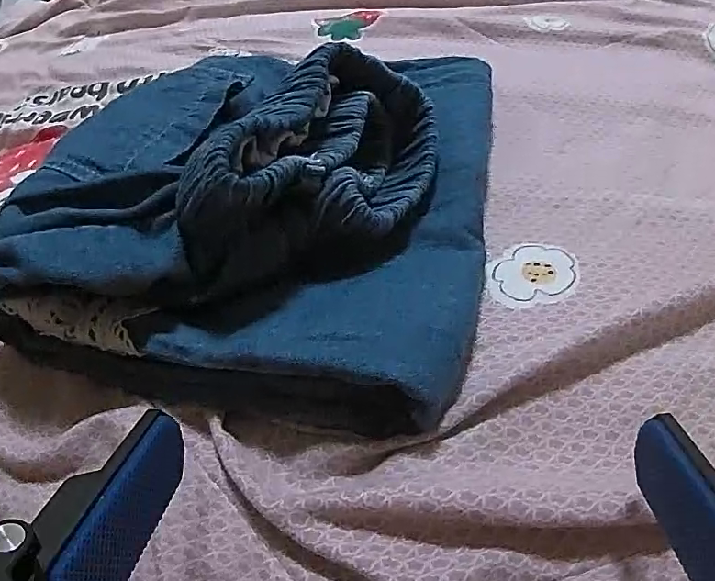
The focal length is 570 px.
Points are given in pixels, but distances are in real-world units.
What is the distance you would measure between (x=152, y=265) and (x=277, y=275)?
1.68 inches

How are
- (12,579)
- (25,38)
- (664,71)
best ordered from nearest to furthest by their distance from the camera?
(12,579) → (664,71) → (25,38)

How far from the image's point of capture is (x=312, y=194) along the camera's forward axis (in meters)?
0.179

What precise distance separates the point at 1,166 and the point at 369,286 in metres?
0.321

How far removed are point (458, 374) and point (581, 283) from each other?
6.5 cm

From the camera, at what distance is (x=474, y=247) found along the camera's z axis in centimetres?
19.5

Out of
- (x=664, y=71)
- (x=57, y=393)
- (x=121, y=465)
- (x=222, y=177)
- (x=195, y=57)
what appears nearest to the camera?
(x=121, y=465)

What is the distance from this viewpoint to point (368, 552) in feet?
0.407

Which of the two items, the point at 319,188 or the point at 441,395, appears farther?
the point at 319,188

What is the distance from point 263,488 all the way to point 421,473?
0.041 m

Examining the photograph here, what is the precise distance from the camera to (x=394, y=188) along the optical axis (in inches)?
8.27

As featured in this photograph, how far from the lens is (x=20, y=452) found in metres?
0.166

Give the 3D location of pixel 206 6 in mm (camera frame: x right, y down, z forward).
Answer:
(-154, -275, 490)

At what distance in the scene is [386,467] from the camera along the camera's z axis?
0.142 meters

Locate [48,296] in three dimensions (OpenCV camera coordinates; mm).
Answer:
(-104, 3, 169)

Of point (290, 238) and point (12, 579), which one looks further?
point (290, 238)

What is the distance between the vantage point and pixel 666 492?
3.57 inches

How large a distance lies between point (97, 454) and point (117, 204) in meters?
0.083

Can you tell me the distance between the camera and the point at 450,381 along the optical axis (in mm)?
151

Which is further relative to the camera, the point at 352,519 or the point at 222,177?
the point at 222,177

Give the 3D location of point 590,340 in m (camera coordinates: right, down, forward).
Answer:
(0.071, 0.016, 0.161)

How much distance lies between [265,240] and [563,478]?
114 millimetres

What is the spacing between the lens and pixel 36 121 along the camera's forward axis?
0.376m
